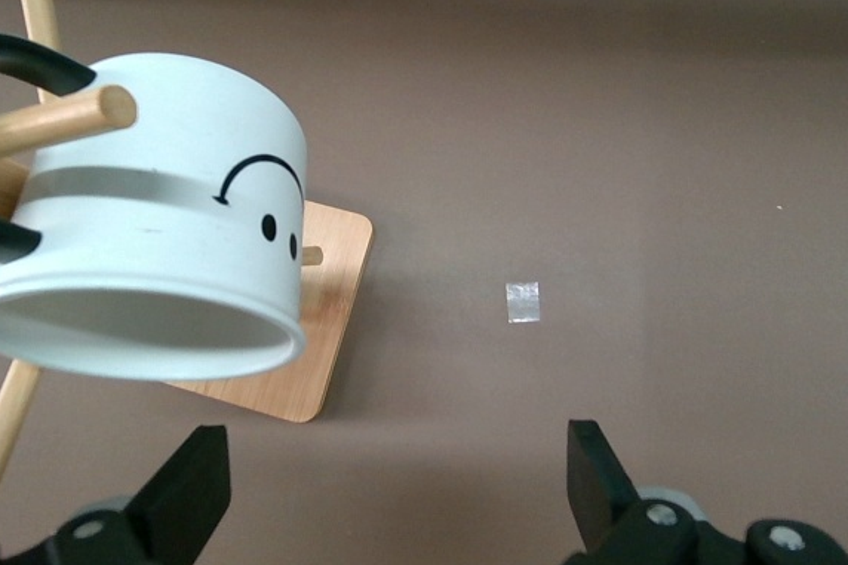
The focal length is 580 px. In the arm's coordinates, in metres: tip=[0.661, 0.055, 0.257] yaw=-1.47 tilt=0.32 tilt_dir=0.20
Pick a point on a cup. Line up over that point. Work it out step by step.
Cup: pixel (147, 249)
Going straight down, the gripper lands at: (437, 385)
Offset right in the picture ≈ -0.064 m
Offset up in the picture ≈ 0.051 m
Picture right, in the arm's axes = (cos(yaw), sin(yaw)) = (cos(-1.47), sin(-1.47)) = (0.101, -0.995)
Picture up, in the arm's axes = (-sin(yaw), cos(yaw)) = (0.995, 0.101)
Move = offset right × picture right + offset up × picture up = -0.064 × (0.101, -0.995) + 0.051 × (0.995, 0.101) = (0.044, 0.069) m
Target = tip + move = (0.661, 0.055) + (0.044, 0.069) = (0.705, 0.124) m
Distance to move = √(0.044² + 0.069²) = 0.082 m
Lined up already (within 0.02 m)? 0.082 ≥ 0.02, so no
